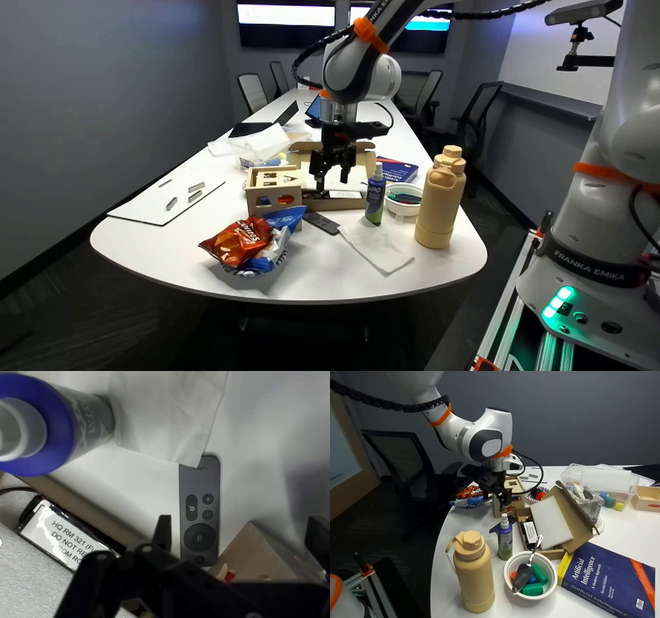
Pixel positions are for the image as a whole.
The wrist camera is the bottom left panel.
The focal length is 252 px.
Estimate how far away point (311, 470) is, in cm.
29.6
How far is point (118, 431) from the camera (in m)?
0.256
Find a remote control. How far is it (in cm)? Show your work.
Location: (199, 508)
Opposite edges: (179, 511), (219, 511)
Span in pixels = 219 - 179 = 40 px
Actual span ≈ 4.6 cm
Depth = focal length × actual span / span in pixels = 252 × 4.6 / 40 = 29.0 cm
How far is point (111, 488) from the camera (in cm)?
27.7
